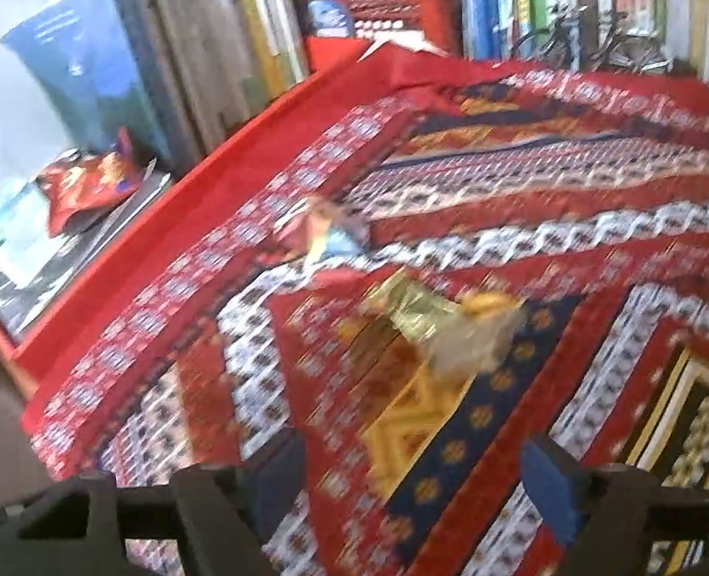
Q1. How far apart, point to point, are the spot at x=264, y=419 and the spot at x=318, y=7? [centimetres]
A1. 54.8 cm.

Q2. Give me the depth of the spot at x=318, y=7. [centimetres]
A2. 65.6 cm.

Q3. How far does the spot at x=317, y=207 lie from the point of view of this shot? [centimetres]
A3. 41.2 cm.

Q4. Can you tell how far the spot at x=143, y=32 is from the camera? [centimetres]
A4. 46.5 cm.

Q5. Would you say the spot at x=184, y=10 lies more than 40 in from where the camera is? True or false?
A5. False.

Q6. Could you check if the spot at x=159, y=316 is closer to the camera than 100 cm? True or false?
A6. True.

